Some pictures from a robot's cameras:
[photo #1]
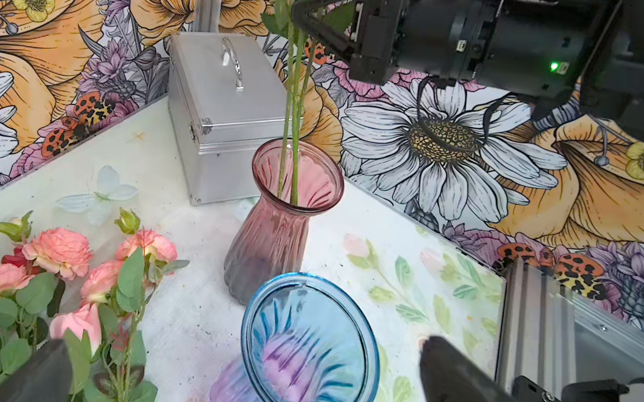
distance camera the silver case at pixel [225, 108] 48.6cm
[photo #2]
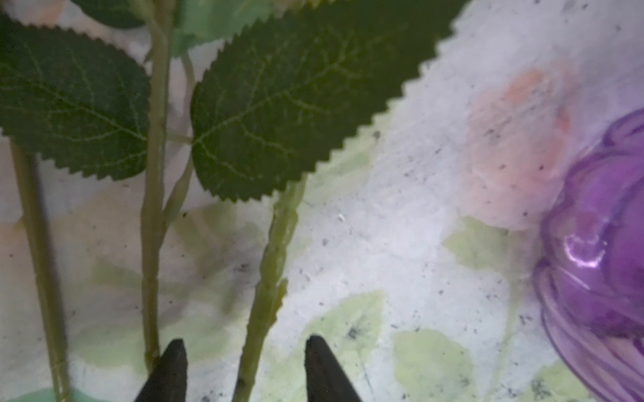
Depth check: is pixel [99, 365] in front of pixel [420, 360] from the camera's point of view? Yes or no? yes
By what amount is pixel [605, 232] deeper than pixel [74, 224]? 3.9cm
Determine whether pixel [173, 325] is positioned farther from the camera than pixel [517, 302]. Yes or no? no
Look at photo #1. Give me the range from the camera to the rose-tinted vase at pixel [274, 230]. 40.3cm
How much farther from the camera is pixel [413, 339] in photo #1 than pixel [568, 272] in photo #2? 43.2cm
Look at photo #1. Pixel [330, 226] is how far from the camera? 63.6cm
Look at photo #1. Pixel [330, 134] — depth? 75.3cm
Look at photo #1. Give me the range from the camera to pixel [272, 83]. 56.0cm
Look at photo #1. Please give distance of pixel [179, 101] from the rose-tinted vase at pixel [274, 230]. 31.4cm
